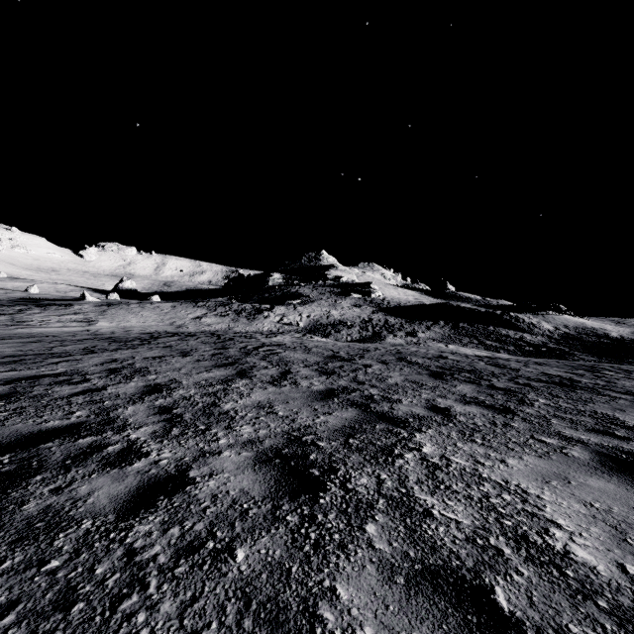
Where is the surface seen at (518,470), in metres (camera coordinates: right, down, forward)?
(1.79, 1.36, 2.81)

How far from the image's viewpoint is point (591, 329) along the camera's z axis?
30609mm

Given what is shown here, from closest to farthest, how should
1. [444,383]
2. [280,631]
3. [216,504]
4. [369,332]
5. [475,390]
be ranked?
[280,631]
[216,504]
[475,390]
[444,383]
[369,332]

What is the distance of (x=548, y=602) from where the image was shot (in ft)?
4.35

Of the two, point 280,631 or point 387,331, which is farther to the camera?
point 387,331

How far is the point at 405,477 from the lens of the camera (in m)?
2.49

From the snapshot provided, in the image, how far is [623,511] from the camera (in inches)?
85.4

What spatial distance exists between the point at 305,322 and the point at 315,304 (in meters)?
12.3

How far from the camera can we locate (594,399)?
621 cm

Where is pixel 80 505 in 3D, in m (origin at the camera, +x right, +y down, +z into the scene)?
(-1.56, 1.25, 2.10)

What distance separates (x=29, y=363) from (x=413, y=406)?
9.17 m

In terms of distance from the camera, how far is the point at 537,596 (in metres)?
1.36

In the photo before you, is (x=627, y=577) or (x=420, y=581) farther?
(x=627, y=577)

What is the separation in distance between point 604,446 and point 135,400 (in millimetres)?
6193

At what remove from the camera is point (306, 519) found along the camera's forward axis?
1.92m

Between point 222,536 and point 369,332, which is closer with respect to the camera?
point 222,536

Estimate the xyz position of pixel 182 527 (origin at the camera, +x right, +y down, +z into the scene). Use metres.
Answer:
(-0.78, 1.23, 1.85)

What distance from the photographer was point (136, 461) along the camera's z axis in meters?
2.86

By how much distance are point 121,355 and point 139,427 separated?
294 inches

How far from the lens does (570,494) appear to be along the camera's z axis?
7.80ft

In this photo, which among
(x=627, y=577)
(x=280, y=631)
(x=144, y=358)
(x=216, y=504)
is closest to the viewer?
(x=280, y=631)

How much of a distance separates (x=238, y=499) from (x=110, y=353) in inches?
403

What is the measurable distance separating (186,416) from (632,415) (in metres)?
6.79
